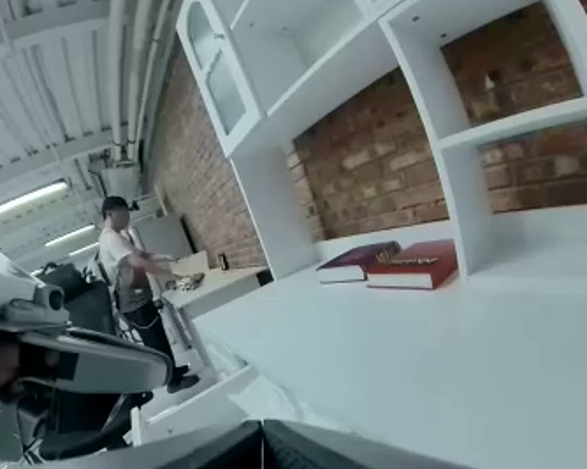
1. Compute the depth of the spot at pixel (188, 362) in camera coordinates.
2.29 meters
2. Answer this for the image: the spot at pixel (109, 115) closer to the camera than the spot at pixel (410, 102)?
no
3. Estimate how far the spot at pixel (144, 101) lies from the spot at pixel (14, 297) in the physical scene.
2.72 meters
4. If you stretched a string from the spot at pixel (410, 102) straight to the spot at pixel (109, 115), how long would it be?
3.34 meters
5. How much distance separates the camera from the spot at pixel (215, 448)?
0.06 meters
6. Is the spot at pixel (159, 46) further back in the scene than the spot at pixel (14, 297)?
yes
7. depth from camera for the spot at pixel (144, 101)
2.21 meters
